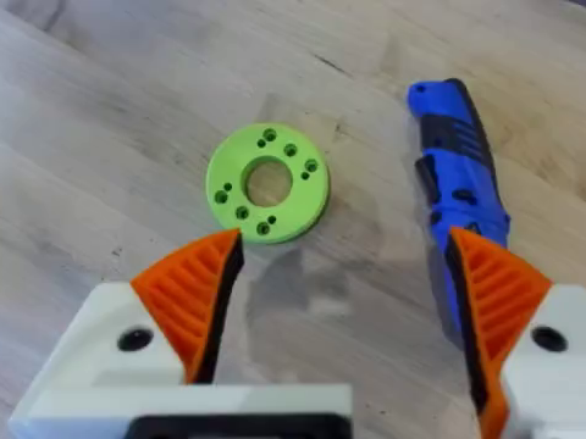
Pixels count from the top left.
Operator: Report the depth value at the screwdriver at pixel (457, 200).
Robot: Roughly 0.281 metres
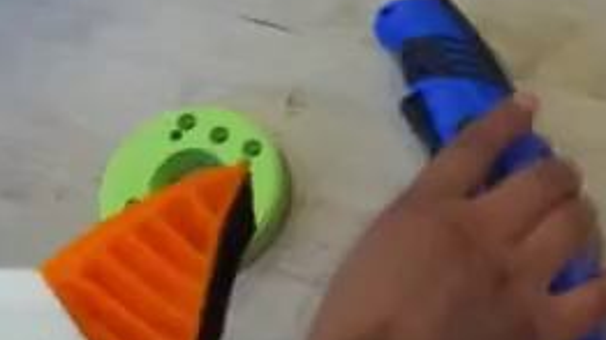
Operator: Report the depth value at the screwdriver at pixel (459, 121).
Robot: Roughly 0.367 metres
